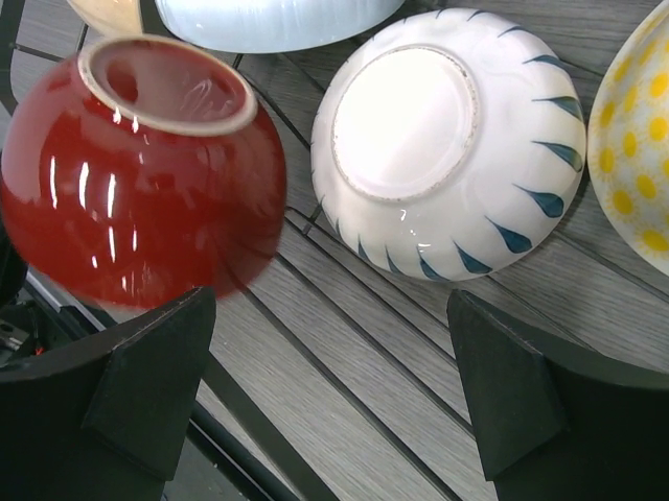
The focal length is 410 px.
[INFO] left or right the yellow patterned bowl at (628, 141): right
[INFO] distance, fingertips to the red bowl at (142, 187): 7 centimeters
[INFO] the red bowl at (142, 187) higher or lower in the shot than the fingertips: higher
